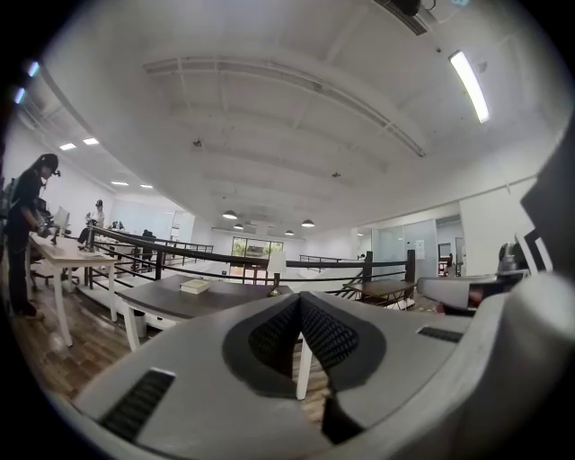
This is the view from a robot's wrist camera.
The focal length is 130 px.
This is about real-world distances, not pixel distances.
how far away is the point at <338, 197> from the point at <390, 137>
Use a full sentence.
The straight-line distance between the point at <390, 137> and the point at <338, 197> is 316 cm.
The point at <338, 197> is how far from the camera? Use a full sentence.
The point at <338, 197> lies at roughly 530 cm from the camera.
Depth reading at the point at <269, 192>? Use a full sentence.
Relative to the camera, the point at <269, 192> sits at a depth of 516 cm.
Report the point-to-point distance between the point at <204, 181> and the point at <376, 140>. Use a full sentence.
Measured point to point, the point at <204, 181> and the point at <376, 140> are 561 cm apart.
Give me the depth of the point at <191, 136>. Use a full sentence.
The point at <191, 136> appears at a camera distance of 248 cm.
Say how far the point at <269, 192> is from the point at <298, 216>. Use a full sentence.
The distance from the point at <269, 192> to the point at <298, 216> is 231 cm.
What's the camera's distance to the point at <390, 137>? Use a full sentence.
Judging by eye, the point at <390, 137> is 224 cm from the camera.
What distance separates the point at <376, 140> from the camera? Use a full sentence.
The estimated depth of the point at <376, 140> from the camera is 243 cm.
